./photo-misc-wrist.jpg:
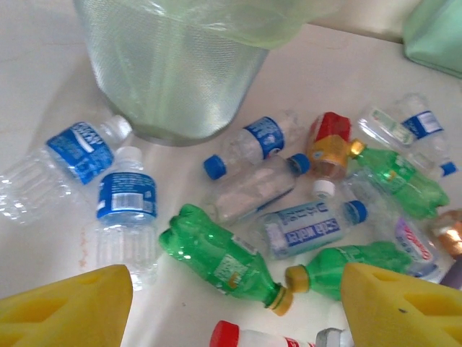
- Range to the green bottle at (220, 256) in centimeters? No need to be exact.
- Roughly 29 cm from the viewpoint.
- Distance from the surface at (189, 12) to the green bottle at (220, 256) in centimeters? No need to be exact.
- 22 cm or so.
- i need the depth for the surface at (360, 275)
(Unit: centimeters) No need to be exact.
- I'd say 8 cm.
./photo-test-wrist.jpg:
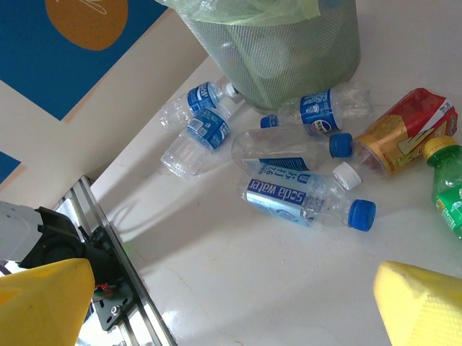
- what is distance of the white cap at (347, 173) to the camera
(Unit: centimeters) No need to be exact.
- About 32 cm.
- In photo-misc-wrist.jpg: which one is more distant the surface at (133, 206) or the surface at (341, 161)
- The surface at (341, 161).
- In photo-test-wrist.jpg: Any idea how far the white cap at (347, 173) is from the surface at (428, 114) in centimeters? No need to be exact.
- Estimated: 10 cm.
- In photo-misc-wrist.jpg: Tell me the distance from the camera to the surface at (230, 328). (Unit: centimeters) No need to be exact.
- Close to 26 cm.
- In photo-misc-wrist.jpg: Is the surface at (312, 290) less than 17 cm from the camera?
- Nope.
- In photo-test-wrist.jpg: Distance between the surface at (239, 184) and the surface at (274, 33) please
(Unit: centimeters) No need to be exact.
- Just about 19 cm.
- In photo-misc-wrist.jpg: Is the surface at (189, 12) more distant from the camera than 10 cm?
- Yep.
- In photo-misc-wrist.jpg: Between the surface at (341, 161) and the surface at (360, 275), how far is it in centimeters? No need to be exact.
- Estimated: 34 cm.
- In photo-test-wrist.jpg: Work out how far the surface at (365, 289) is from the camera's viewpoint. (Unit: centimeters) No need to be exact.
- Approximately 29 cm.
